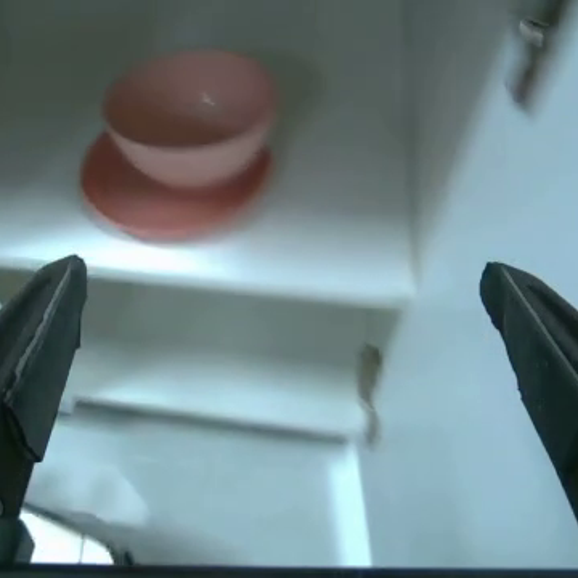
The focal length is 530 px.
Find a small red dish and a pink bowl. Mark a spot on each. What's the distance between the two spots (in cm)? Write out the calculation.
Small red dish: at (151, 209), depth: about 46.8 cm
Pink bowl: at (191, 103), depth: about 50.5 cm
Difference across the image: about 11.3 cm
Depth difference = 50.5 - 46.8 = 3.7 cm
Distance = sqrt(difference across the image^2 + depth difference^2) = sqrt(11.3^2 + 3.7^2) = 11.9 cm
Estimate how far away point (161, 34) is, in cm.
66.6
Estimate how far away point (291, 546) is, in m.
0.700
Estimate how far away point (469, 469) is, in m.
0.299
